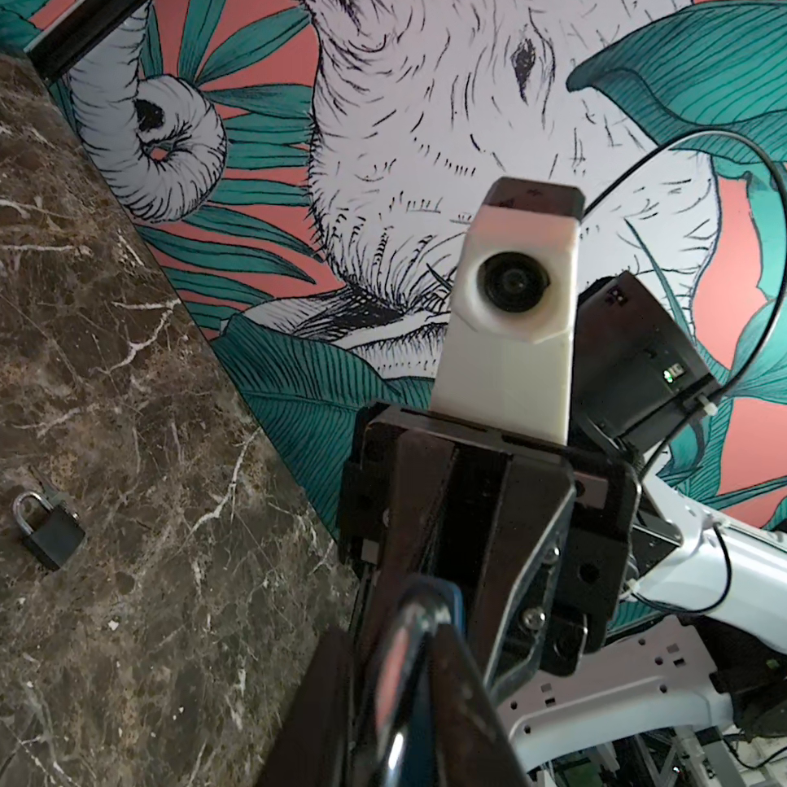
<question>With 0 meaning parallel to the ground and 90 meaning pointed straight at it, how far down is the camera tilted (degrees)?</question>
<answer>15</answer>
